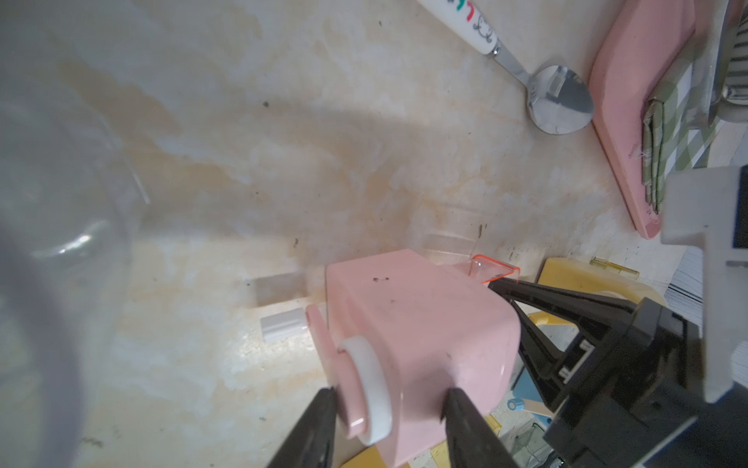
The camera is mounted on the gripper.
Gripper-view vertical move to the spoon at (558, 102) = Up.
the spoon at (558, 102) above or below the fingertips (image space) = Above.
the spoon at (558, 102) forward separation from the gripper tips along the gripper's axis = 12.9 cm.
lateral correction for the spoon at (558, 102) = Right.
